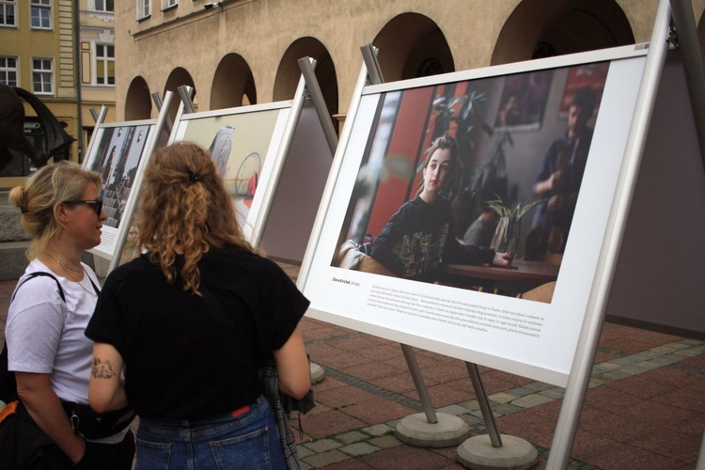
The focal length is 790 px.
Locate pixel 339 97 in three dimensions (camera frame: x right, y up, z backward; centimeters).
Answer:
(-20, 221, -1271)

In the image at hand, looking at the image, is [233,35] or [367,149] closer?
[367,149]

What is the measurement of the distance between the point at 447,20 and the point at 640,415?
280 inches

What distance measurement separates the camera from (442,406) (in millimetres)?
4672

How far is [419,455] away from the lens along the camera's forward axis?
3850 mm

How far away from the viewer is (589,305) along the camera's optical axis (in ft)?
6.79

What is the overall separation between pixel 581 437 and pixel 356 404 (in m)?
1.30

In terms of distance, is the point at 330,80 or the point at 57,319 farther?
the point at 330,80

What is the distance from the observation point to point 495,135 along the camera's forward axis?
2.57 m

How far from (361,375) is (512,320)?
3184 millimetres

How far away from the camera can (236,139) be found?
4.48m

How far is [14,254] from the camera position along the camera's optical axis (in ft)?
31.8

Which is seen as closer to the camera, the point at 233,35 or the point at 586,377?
the point at 586,377

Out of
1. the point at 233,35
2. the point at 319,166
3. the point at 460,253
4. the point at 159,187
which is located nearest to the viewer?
the point at 159,187

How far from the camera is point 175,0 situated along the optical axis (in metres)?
18.8

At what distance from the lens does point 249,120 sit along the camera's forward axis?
4406 mm

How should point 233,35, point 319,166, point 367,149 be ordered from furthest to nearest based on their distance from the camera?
point 233,35 > point 319,166 > point 367,149

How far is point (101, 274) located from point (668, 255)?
8496mm

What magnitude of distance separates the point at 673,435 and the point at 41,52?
3966 cm

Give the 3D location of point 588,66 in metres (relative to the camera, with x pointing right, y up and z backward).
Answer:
(0.70, 0.50, -2.34)

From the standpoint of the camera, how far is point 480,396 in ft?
11.1

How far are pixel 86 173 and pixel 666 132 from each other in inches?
69.4

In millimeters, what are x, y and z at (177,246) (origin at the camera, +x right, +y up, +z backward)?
(-409, -27, -1844)
